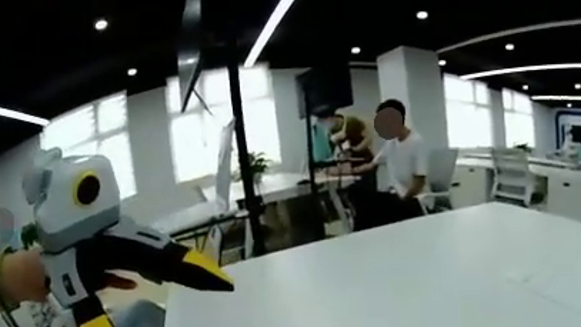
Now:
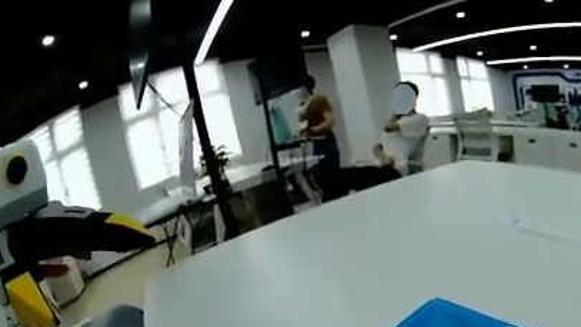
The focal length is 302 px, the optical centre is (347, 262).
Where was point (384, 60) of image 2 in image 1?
[431, 85]
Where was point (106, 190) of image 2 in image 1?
[143, 178]
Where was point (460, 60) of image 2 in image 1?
[506, 92]
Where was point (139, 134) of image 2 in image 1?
[182, 128]
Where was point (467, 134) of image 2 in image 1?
[503, 170]
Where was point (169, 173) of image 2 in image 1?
[207, 171]
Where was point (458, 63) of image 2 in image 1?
[504, 95]
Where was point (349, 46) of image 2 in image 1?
[397, 67]
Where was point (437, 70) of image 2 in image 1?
[482, 100]
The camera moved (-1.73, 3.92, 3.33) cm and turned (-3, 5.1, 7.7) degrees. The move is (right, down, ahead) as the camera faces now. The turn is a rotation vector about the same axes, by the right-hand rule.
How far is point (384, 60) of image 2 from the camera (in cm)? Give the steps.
Same point in image 1: (431, 85)
Lens distortion: too large to triangulate
Estimated depth ≈ 350.2 cm
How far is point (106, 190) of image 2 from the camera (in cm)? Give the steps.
Same point in image 1: (143, 178)
Lens distortion: too large to triangulate
Estimated depth ≈ 307.9 cm
